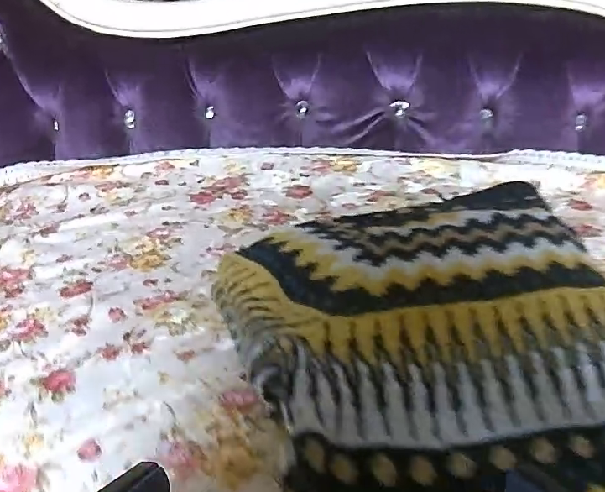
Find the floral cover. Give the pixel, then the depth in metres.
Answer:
(10, 342), 0.358 metres

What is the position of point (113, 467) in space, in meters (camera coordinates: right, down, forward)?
(-0.089, 0.100, 0.269)

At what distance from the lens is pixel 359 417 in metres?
0.238

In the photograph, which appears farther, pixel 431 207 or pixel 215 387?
pixel 431 207

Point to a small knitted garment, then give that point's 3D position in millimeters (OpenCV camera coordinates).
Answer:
(455, 350), at (68, 46, 271)

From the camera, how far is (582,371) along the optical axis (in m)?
0.254

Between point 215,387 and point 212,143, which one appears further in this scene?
point 212,143

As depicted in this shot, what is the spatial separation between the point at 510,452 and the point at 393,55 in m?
0.426

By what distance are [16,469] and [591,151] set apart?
55.3cm

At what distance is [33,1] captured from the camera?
2.037 feet

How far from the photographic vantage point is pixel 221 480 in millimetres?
258

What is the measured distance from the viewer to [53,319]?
1.248ft

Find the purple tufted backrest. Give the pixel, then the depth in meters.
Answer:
[262, 90], 0.600 meters

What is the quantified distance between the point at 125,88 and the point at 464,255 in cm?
44.0

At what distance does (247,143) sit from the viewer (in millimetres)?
621

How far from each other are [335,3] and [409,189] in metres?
0.209

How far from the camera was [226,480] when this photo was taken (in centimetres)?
25.8

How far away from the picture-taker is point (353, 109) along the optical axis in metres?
0.587

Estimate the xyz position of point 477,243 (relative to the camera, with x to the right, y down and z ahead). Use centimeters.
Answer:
(9.7, -0.2, 33.7)

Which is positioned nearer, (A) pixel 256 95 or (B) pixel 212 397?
(B) pixel 212 397
